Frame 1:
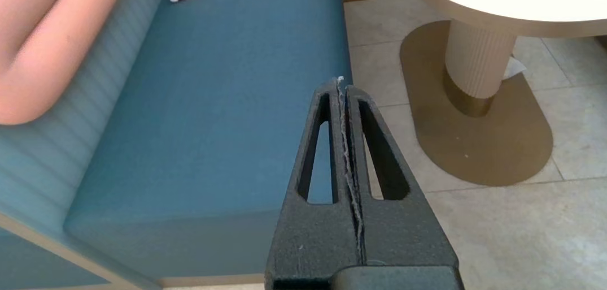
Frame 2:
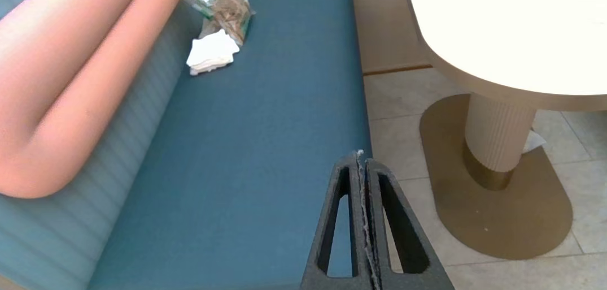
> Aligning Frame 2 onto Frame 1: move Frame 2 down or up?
up
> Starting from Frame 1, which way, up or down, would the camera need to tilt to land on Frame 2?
up
